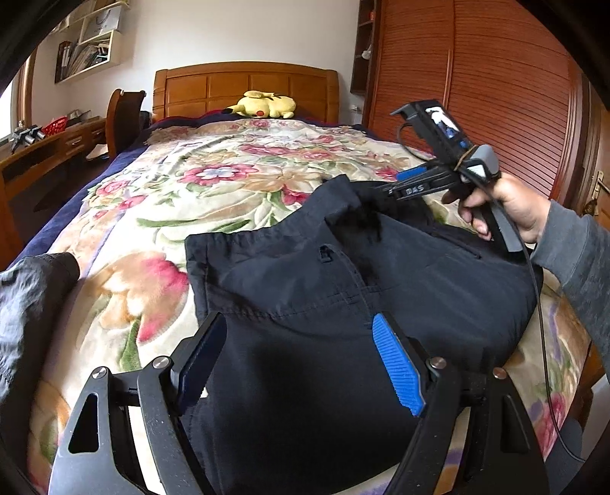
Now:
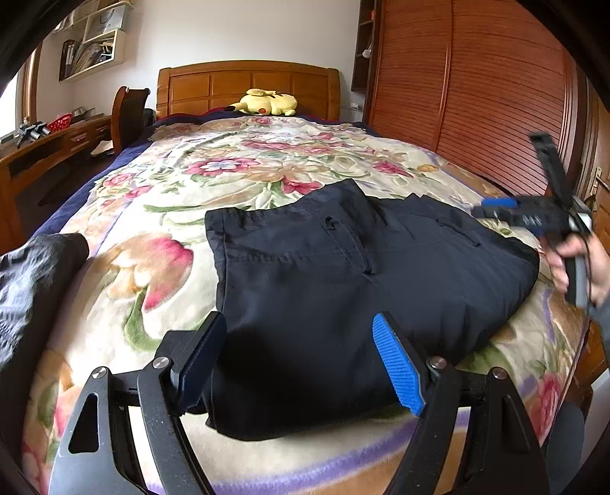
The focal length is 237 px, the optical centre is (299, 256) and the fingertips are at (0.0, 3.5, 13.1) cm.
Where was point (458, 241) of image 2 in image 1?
[457, 255]
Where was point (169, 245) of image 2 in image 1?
[163, 267]
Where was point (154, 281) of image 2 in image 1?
[148, 309]
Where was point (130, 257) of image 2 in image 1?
[122, 280]
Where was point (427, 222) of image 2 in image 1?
[425, 236]
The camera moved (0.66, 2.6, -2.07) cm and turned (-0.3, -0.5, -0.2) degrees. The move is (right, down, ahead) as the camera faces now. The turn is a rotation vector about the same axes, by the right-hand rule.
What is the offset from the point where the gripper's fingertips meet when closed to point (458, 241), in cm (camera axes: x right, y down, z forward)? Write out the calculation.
In image 1: (457, 255)
Lens distortion: too large to triangulate
Estimated depth ≈ 25.5 cm
Right of the camera ≈ 20.5 cm
Down from the camera ≈ -1.9 cm
Offset = (right, down, depth) - fingertips = (20.5, -1.9, 25.5) - (0.0, 3.5, 13.1) = (20.5, -5.4, 12.4) cm
Between the fingers? no
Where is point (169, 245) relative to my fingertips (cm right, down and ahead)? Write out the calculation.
In image 1: (163, 267)
Lens distortion: too large to triangulate
Estimated depth ≈ 27.8 cm
Right of the camera ≈ -17.0 cm
Down from the camera ≈ -1.5 cm
Offset = (right, down, depth) - fingertips = (-17.0, -1.5, 27.8) - (0.0, 3.5, 13.1) = (-17.0, -5.0, 14.7) cm
Between the fingers? no
